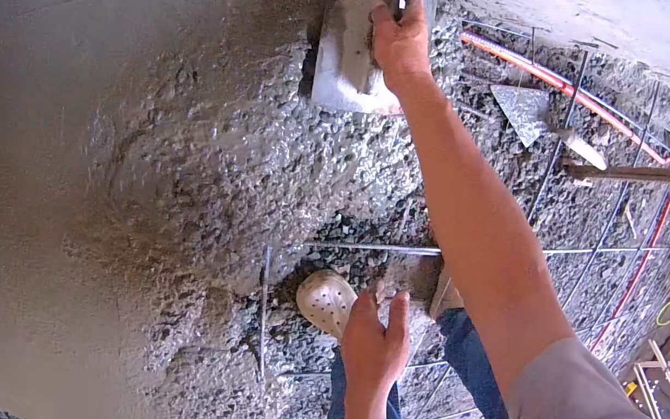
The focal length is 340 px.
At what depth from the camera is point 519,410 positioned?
0.185 meters

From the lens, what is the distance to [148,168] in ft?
1.422

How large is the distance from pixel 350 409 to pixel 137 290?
429 millimetres

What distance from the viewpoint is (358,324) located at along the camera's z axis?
1.210 feet

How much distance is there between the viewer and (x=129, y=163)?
1.396ft

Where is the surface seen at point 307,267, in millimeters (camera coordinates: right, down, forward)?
(-56, 118, 678)

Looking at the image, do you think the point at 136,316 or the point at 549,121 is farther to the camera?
the point at 549,121

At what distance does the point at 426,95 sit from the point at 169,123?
337mm

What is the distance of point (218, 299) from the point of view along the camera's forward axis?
2.042 feet

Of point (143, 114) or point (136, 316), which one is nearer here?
point (143, 114)

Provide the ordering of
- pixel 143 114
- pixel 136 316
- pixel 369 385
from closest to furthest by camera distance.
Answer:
pixel 369 385, pixel 143 114, pixel 136 316

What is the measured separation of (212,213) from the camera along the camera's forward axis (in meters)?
0.492

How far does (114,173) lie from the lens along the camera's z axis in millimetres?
428

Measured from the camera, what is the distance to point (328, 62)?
16.42 inches

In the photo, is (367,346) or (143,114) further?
(143,114)

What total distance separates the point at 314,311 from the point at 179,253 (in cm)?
30.4

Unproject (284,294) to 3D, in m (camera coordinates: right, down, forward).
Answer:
(-0.108, 0.180, 0.693)

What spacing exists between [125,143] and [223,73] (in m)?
0.179

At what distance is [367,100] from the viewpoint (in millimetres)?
444

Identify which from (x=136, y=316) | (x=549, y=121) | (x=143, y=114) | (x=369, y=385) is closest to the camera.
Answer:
(x=369, y=385)

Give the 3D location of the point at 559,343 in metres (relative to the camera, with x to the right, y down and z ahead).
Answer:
(0.163, 0.098, 0.191)

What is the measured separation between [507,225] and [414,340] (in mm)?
664

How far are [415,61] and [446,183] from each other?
5.20 inches
